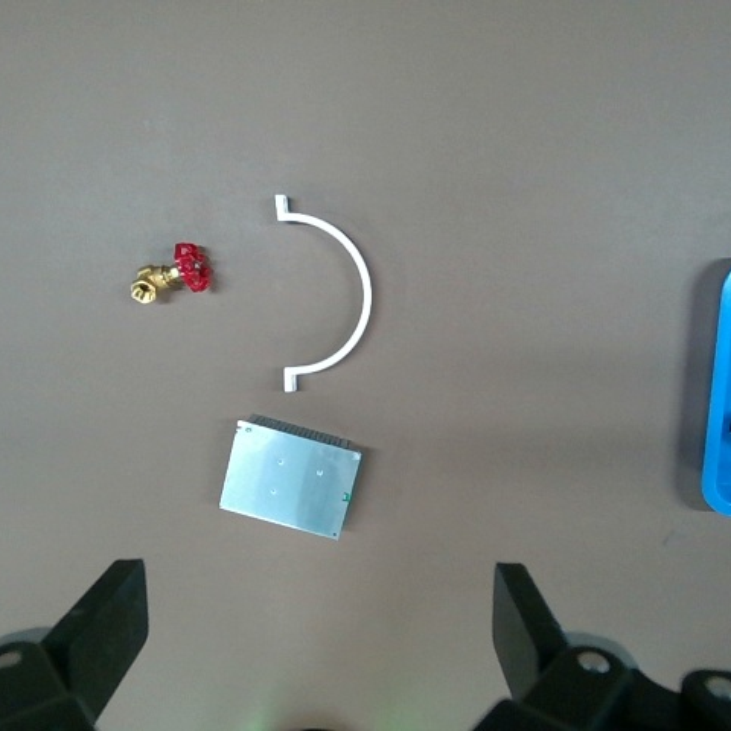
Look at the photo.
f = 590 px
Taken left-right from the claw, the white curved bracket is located 0.055 metres left.
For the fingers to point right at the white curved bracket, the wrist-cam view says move up.
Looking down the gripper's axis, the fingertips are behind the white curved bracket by 0.442 metres.
